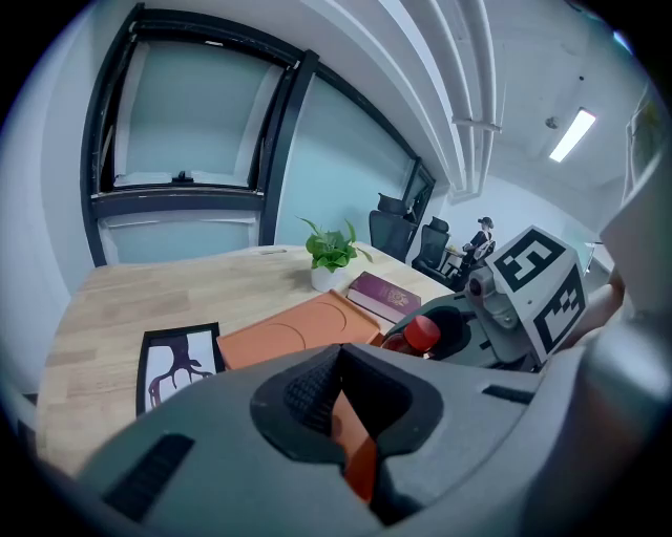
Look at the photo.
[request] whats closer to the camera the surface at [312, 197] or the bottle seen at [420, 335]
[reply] The bottle seen at [420, 335]
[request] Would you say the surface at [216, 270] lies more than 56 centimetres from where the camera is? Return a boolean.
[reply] False
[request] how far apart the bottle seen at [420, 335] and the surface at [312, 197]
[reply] 113.7 centimetres
